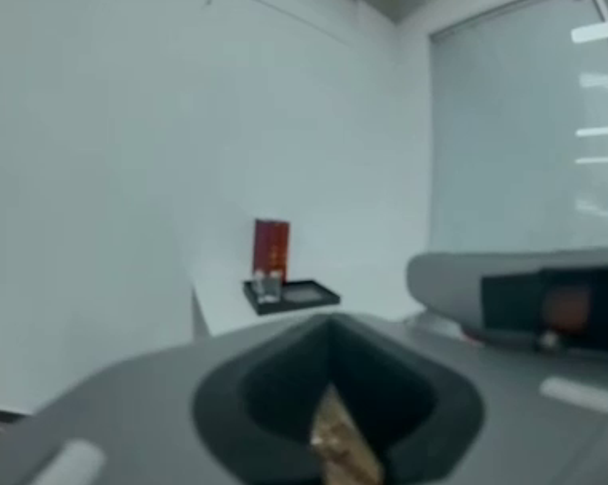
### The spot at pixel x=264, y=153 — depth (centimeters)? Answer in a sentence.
The camera is 102.4 centimeters from the spot at pixel x=264, y=153.

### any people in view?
No, nobody in view.

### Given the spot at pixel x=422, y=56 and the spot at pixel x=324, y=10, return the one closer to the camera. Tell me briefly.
Closer: the spot at pixel x=324, y=10

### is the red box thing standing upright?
Yes, the red box is standing upright.

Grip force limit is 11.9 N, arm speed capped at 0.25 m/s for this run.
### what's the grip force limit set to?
The grip force limit is 11.9 N.

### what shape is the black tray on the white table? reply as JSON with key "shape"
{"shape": "rectangular"}

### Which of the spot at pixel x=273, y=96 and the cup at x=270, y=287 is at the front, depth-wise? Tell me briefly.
The cup at x=270, y=287, I think.

